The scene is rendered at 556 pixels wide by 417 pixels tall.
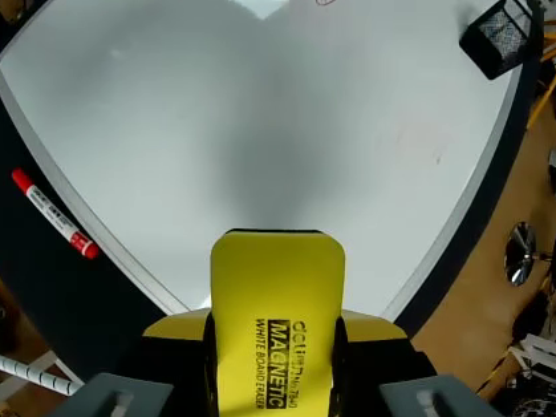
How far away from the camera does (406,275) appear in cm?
24.7

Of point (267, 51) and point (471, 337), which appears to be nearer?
point (267, 51)

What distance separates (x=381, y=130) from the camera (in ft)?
0.811

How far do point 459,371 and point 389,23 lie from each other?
5.462 feet

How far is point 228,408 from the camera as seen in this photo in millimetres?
90

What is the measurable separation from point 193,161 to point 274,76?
0.107 meters

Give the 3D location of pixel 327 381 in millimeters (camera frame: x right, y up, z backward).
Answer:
(19, -68, -93)

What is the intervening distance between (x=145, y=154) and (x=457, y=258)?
0.331 meters

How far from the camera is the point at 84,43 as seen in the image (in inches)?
8.51

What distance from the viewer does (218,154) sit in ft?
0.753

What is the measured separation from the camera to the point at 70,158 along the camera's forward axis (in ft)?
0.699

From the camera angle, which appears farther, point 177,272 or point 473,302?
point 473,302

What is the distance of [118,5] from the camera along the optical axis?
0.221 metres

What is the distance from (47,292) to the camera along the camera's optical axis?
0.208 metres

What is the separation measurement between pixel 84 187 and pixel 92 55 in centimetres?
14.6

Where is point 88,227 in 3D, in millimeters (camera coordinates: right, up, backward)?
(-173, -20, -213)

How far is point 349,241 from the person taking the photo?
0.788 ft

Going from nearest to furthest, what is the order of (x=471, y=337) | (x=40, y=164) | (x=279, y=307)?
(x=279, y=307), (x=40, y=164), (x=471, y=337)

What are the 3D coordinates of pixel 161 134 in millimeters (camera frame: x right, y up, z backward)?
(-102, 64, -224)

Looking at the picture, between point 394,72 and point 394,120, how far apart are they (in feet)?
0.186

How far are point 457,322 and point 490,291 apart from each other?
27.2 centimetres

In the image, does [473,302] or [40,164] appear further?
[473,302]

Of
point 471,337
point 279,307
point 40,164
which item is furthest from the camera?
point 471,337
